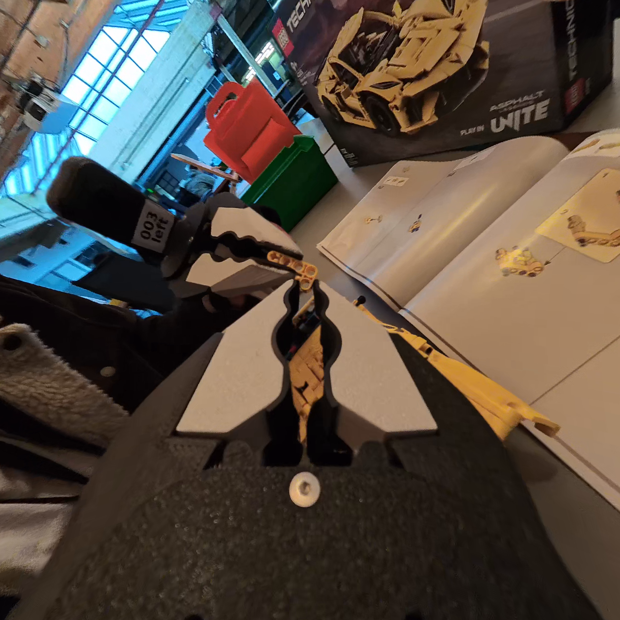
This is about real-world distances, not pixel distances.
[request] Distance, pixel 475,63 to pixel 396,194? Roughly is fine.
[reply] 6 inches
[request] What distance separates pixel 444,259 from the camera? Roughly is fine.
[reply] 9 inches
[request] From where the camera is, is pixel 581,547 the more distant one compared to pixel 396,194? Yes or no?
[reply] No
